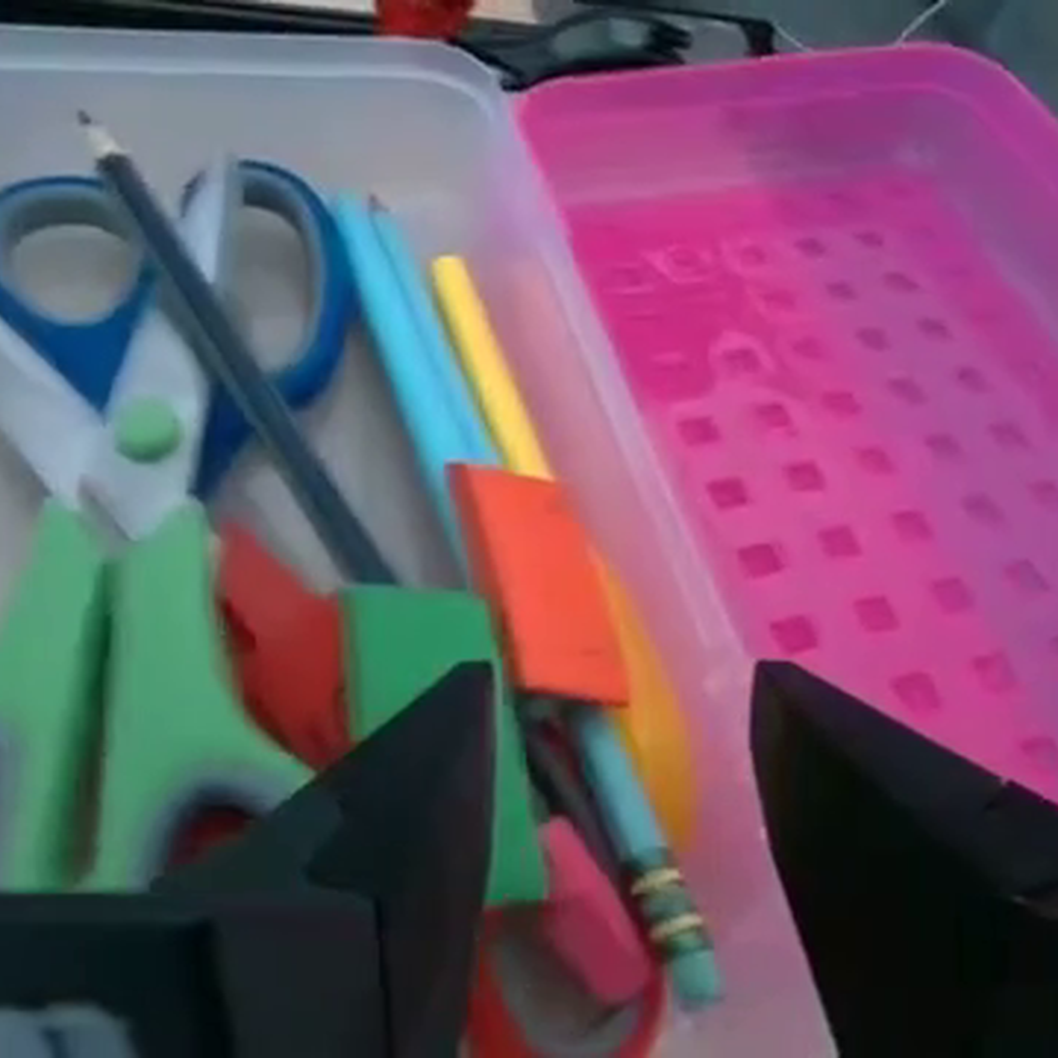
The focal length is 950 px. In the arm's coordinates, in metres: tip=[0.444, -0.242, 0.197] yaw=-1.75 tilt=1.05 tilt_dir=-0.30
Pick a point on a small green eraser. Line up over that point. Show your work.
Small green eraser: at (418, 630)
Spot straight below the gripper: (553, 808)
Offset right in the picture ≈ -0.023 m
Offset up in the picture ≈ 0.019 m
Picture right, in the arm's axes = (cos(yaw), sin(yaw)) = (cos(-1.75), sin(-1.75)) = (-0.178, -0.984)
Picture up, in the arm's axes = (-sin(yaw), cos(yaw)) = (0.984, -0.178)
Move = offset right * picture right + offset up * picture up = -0.023 * (-0.178, -0.984) + 0.019 * (0.984, -0.178) = (0.023, 0.019) m
Target = tip + move = (0.444, -0.242) + (0.023, 0.019) = (0.467, -0.223) m
Length of the move = sqrt(0.023^2 + 0.019^2) = 0.030 m
Lined up to begin with (within 0.02 m)? 0.030 >= 0.02, so no
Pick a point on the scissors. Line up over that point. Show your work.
Scissors: at (104, 627)
Spot straight below the gripper: (553, 808)
Offset right in the picture ≈ -0.068 m
Offset up in the picture ≈ 0.022 m
Picture right, in the arm's axes = (cos(yaw), sin(yaw)) = (cos(-1.75), sin(-1.75)) = (-0.178, -0.984)
Picture up, in the arm's axes = (-sin(yaw), cos(yaw)) = (0.984, -0.178)
Move = offset right * picture right + offset up * picture up = -0.068 * (-0.178, -0.984) + 0.022 * (0.984, -0.178) = (0.034, 0.063) m
Target = tip + move = (0.444, -0.242) + (0.034, 0.063) = (0.478, -0.179) m
Length of the move = sqrt(0.034^2 + 0.063^2) = 0.072 m
Lined up to begin with (within 0.02 m)? 0.072 >= 0.02, so no
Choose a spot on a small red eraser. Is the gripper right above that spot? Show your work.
Small red eraser: at (530, 545)
Spot straight below the gripper: (553, 808)
Offset right in the picture ≈ -0.006 m
Offset up in the picture ≈ 0.042 m
Picture right, in the arm's axes = (cos(yaw), sin(yaw)) = (cos(-1.75), sin(-1.75)) = (-0.178, -0.984)
Picture up, in the arm's axes = (-sin(yaw), cos(yaw)) = (0.984, -0.178)
Move = offset right * picture right + offset up * picture up = -0.006 * (-0.178, -0.984) + 0.042 * (0.984, -0.178) = (0.042, -0.002) m
Target = tip + move = (0.444, -0.242) + (0.042, -0.002) = (0.486, -0.244) m
Length of the move = sqrt(0.042^2 + (-0.002)^2) = 0.042 m
Lined up (within 0.02 m)? 0.042 >= 0.02, so no
